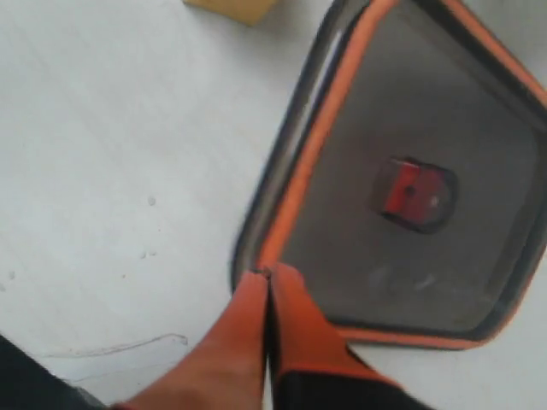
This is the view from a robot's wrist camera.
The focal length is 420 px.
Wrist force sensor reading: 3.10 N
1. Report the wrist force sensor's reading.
The wrist force sensor reads 3.10 N.
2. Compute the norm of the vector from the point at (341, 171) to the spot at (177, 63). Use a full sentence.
distance from the point at (341, 171) to the spot at (177, 63) is roughly 0.096 metres
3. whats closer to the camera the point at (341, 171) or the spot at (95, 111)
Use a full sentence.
Measured from the camera, the closer of the point at (341, 171) and the spot at (95, 111) is the spot at (95, 111).
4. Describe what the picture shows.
A gripper with orange fingers is over a pale, marked surface, next to a grey tray-like item with an orange rim and a small red and black object within its outline.
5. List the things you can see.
A grey container or lid with an orange rim, a small red and black object, part of a yellowish block, orange gripper fingers and a pale surface are in view.
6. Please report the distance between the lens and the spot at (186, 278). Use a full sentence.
Along the camera's viewing axis, the spot at (186, 278) is 0.218 metres out.
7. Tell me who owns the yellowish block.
I can't tell who owns the yellowish block from a photo.
